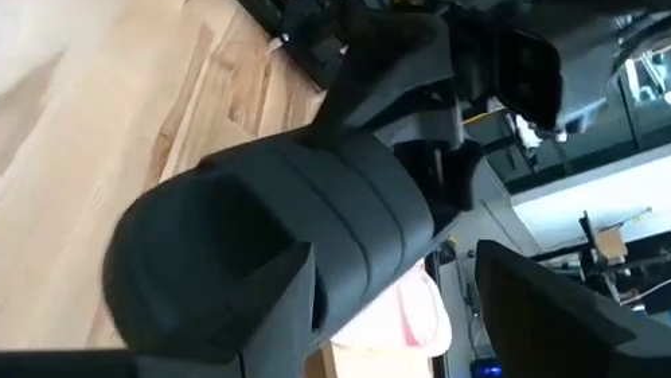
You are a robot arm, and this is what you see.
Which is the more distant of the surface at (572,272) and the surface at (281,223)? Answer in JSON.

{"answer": "surface at (572,272)"}

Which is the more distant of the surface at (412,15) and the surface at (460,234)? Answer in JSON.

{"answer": "surface at (460,234)"}

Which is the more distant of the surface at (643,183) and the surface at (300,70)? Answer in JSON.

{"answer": "surface at (643,183)"}

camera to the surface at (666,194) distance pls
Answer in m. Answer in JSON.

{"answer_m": 4.7}

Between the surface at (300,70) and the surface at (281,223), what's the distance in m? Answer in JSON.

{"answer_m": 0.5}

